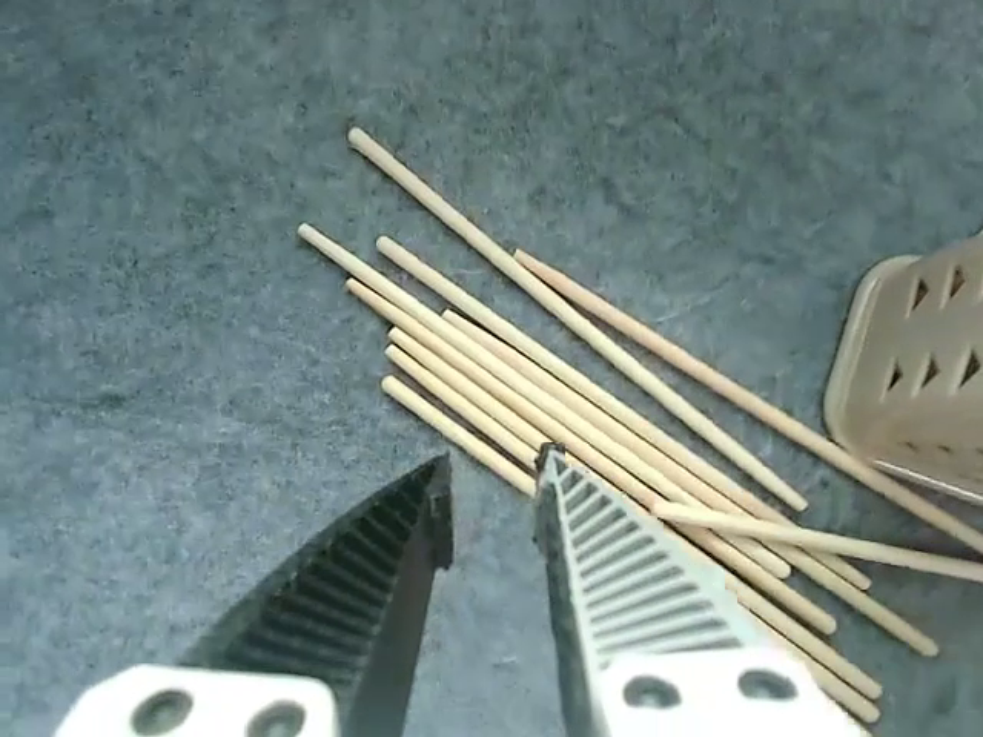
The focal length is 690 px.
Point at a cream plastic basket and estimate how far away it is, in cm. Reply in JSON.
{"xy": [902, 407], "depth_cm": 19.7}
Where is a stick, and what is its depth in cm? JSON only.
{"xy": [363, 145], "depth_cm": 23.8}
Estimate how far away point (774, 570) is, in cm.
22.4
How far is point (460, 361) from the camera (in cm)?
22.9
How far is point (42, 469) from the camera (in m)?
0.228
